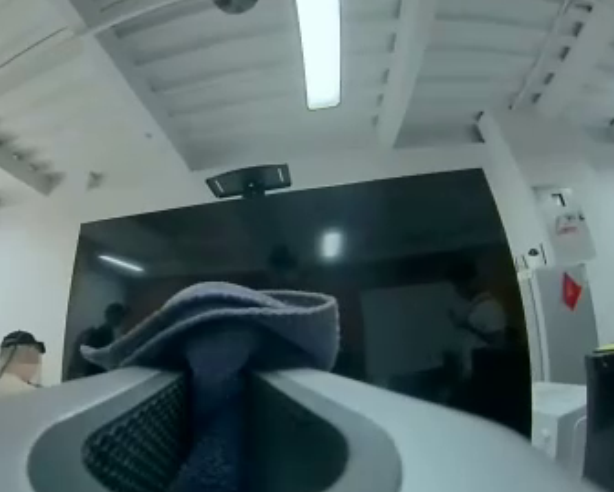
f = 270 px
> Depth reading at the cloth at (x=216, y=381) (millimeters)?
92 mm
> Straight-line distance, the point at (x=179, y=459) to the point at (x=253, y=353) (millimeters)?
54 mm
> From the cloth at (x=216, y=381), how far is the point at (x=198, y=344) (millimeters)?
16 mm
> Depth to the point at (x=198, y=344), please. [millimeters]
90 mm
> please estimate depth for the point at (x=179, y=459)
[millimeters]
87 mm
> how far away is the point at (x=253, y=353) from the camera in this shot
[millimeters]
97 mm
